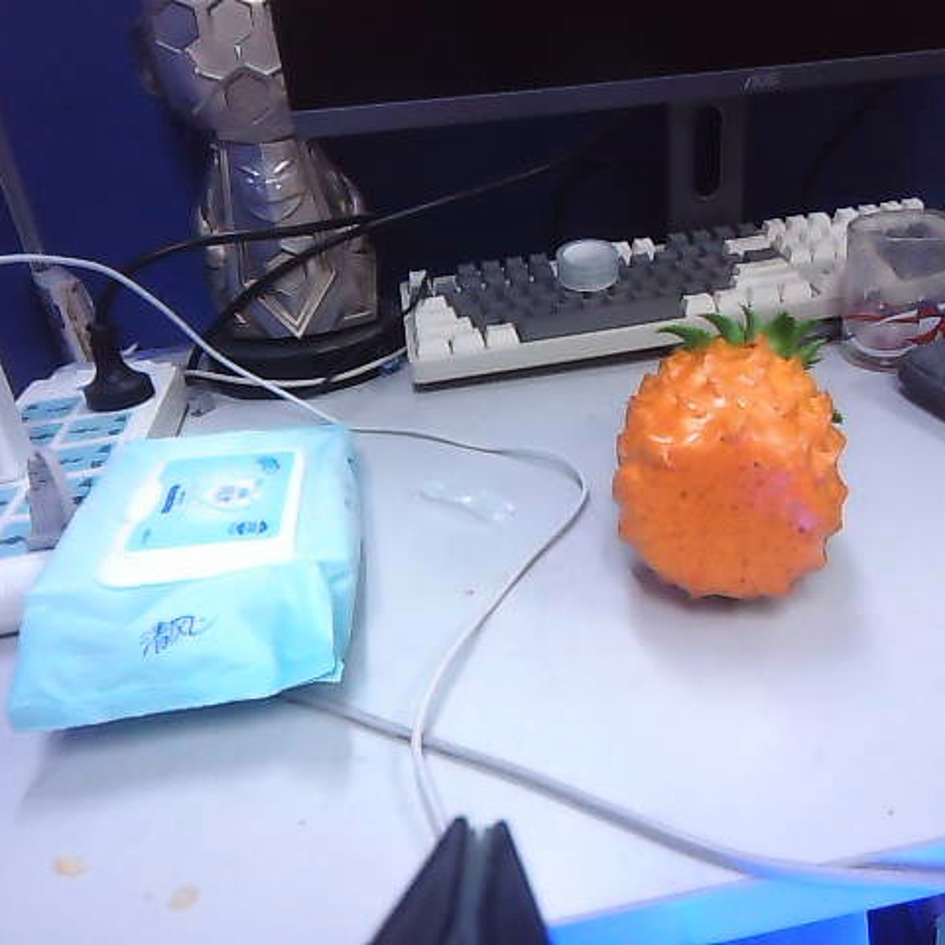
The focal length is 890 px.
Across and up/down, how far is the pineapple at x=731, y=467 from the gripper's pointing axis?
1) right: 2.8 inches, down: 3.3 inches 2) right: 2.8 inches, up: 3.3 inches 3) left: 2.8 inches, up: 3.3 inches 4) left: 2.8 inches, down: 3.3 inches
1)
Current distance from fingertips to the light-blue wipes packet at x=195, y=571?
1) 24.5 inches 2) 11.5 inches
2)
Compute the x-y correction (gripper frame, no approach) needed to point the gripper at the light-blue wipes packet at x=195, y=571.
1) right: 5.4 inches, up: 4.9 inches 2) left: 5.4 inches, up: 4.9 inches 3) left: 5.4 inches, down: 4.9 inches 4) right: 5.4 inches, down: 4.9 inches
3)
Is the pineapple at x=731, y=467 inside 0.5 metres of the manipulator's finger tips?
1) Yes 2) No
1)
